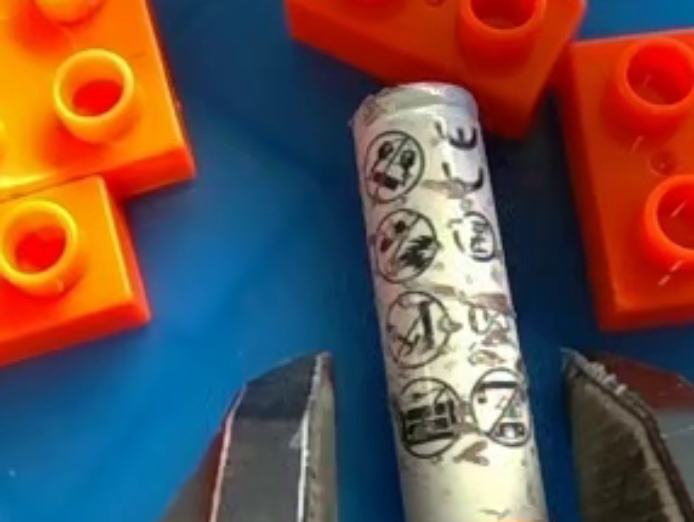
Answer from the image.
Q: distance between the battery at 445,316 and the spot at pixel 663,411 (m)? 0.028 metres
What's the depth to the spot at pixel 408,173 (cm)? 10.5 centimetres
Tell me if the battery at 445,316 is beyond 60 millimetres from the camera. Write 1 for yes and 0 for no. 1
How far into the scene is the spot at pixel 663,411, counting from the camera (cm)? 7.7 centimetres
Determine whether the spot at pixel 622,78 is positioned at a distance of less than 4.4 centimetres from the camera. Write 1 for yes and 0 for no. 0
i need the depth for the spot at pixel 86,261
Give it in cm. 10.5 centimetres
